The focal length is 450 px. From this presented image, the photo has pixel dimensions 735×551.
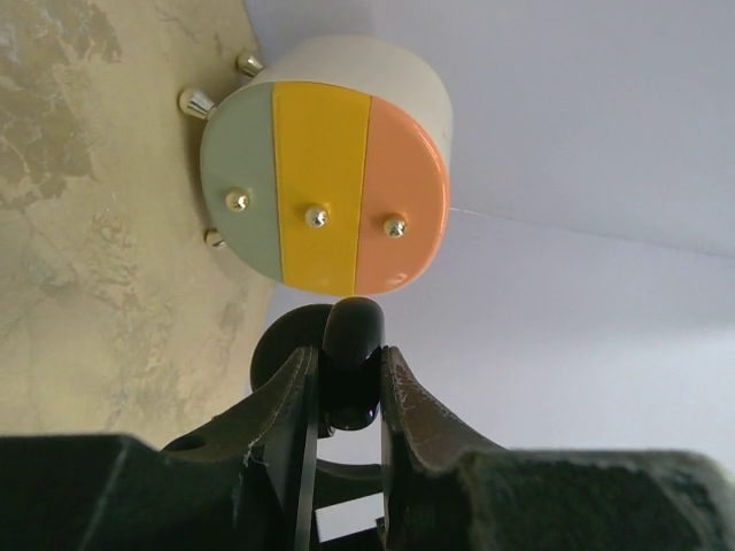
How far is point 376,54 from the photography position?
432 mm

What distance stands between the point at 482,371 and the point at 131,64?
64.8 cm

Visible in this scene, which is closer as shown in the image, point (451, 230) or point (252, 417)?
point (252, 417)

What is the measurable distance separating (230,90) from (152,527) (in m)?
0.521

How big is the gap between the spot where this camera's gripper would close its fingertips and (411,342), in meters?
0.639

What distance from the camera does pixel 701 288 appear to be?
2.622 ft

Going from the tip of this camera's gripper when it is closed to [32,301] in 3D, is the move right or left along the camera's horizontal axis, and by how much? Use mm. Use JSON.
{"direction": "left", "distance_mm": 210}

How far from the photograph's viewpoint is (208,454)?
6.6 centimetres

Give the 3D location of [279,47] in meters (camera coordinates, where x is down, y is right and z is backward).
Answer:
(-0.278, -0.112, -0.531)

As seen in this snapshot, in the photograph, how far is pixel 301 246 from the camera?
1.480ft

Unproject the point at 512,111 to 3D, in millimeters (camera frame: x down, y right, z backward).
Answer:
(-219, 182, -580)

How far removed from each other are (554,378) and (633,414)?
0.139 metres

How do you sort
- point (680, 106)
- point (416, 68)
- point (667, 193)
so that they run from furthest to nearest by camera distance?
1. point (667, 193)
2. point (680, 106)
3. point (416, 68)

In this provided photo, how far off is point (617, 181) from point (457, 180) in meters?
0.244

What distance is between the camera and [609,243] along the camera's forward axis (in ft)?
2.717

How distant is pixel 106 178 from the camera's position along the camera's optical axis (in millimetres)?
325

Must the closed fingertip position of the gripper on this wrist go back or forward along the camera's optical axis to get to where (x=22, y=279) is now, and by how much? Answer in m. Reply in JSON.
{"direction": "forward", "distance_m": 0.124}

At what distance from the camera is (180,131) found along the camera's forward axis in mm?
409

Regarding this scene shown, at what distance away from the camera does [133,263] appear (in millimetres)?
377

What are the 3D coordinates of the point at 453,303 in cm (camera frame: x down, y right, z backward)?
(4.3, 14.2, -79.7)

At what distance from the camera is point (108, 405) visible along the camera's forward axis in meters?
0.382

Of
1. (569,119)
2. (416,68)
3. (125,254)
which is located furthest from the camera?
(569,119)

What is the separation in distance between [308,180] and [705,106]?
0.468 metres

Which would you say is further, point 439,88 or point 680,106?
point 680,106

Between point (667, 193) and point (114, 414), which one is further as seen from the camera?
point (667, 193)

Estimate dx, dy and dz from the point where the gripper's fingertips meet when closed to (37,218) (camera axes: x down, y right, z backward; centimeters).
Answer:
(-6.3, -20.0, -12.6)

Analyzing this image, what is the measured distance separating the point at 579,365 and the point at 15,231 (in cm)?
77.4
